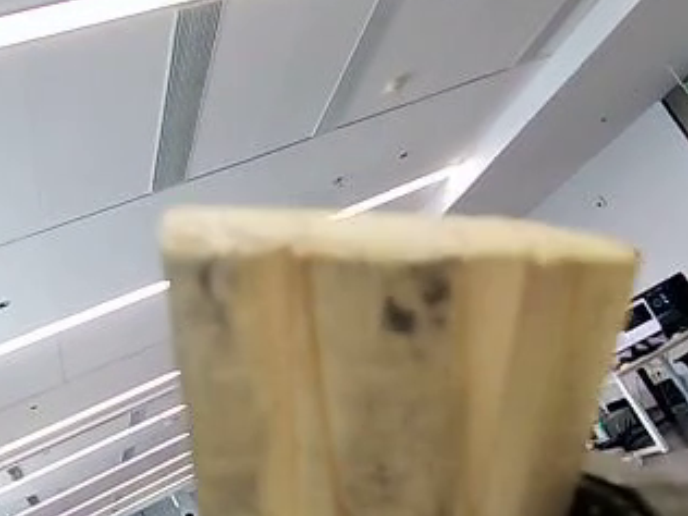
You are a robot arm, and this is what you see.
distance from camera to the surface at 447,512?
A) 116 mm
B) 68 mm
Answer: B
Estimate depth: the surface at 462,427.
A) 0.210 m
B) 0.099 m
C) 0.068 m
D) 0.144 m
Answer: C
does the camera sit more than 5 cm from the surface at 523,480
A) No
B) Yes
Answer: B
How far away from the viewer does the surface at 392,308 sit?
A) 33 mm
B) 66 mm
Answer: B
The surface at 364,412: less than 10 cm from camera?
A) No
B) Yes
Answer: B
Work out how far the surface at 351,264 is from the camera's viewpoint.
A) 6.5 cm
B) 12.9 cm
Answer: A
